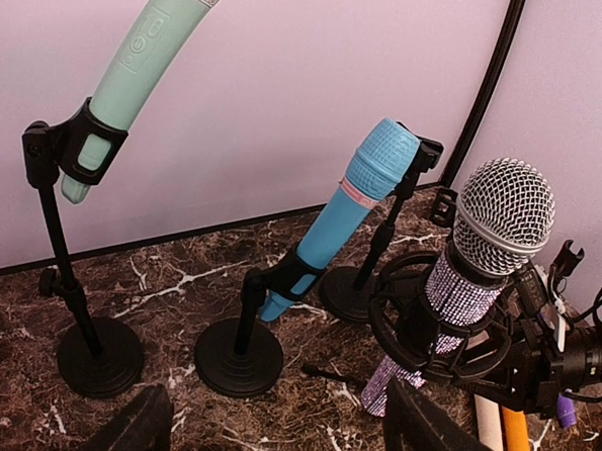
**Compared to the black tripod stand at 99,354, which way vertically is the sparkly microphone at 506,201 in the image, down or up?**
up

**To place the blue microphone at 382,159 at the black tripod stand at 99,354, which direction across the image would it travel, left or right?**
left

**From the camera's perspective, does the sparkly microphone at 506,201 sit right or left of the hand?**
right

